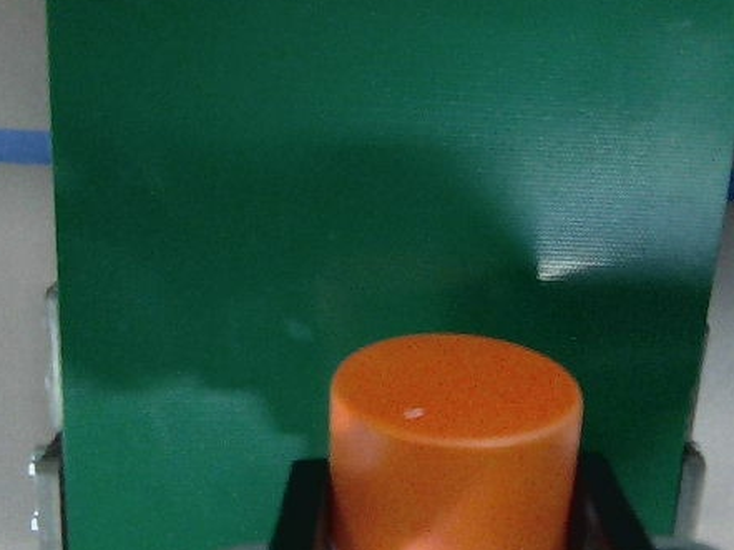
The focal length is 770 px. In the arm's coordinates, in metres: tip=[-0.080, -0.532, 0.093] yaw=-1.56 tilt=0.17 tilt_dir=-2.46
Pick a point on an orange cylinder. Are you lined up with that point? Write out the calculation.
Orange cylinder: at (454, 429)
Going straight down, the gripper lands at: (454, 493)
Offset right in the image ~ -0.005 m
Offset up in the image ~ 0.028 m
Image right, in the arm's axes = (cos(yaw), sin(yaw)) = (cos(-1.56), sin(-1.56)) = (0.011, -1.000)
Image up, in the arm's axes = (-sin(yaw), cos(yaw)) = (1.000, 0.011)
Move = offset right * image right + offset up * image up = -0.005 * (0.011, -1.000) + 0.028 * (1.000, 0.011) = (0.028, 0.005) m
Target = tip + move = (-0.080, -0.532) + (0.028, 0.005) = (-0.052, -0.527) m
Length of the move = sqrt(0.028**2 + 0.005**2) = 0.028 m
Lined up (within 0.02 m)? 0.028 >= 0.02, so no
